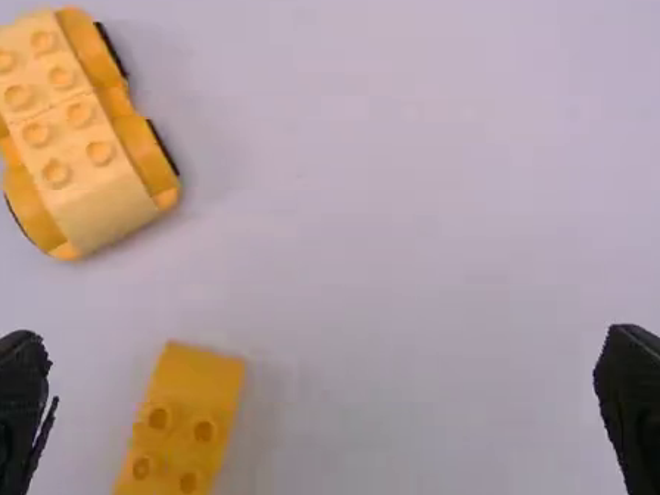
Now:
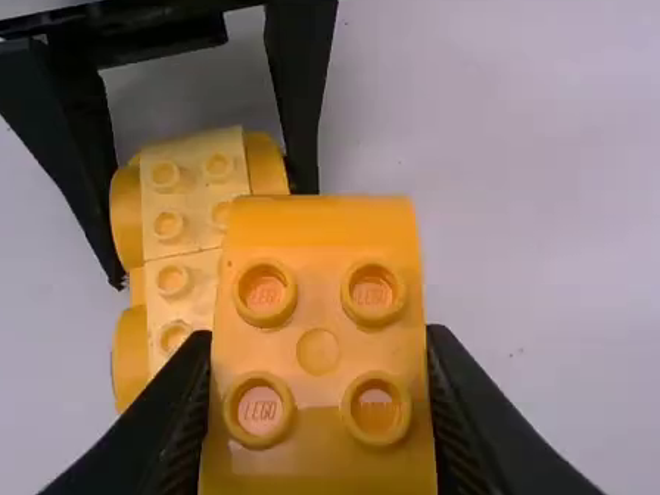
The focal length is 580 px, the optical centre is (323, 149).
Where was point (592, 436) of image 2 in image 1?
[365, 220]
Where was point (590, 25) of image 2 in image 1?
out of view
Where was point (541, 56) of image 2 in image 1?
out of view
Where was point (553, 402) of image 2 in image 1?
[337, 207]
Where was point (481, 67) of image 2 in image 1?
out of view
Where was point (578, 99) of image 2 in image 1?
out of view
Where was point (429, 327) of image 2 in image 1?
on the gripper
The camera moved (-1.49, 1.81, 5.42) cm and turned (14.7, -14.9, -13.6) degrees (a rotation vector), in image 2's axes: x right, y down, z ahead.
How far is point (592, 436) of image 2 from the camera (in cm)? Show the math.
Match in image 1: (365, 220)
Lens distortion: small
Corrected for the turn = (365, 220) rotated by (-14.7, 14.9, 13.6) degrees = (492, 416)
Parallax in x = 492 - 592 = -100 px
Pixels from centre = 492 - 323 = 169 px
Depth = (focal length · move right - pixels from centre · move ahead) / parallax = (580 · (-1.49) - 169 · 5.42) / (-100) = (-864.2 - 915.98) / (-100) = -1780.18 / (-100) = 17.8 cm
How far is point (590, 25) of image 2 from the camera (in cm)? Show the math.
Match in image 1: out of view, so can't triangulate
Depth ≈ 25.0 cm
